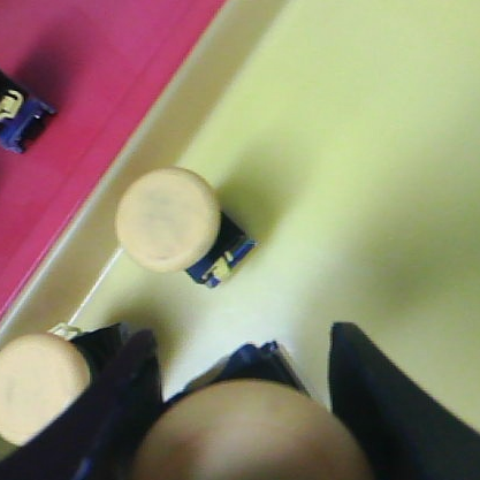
Is the yellow button at (167, 221) more than 3 inches in width? nope
Seen from the camera, which is farther off, the yellow tray at (395, 115) or the yellow button at (167, 221)? the yellow tray
What's the camera depth reading for the red tray at (93, 31)? Report lengths in inches. Roughly is fine. Say it as you would aloud. twelve inches
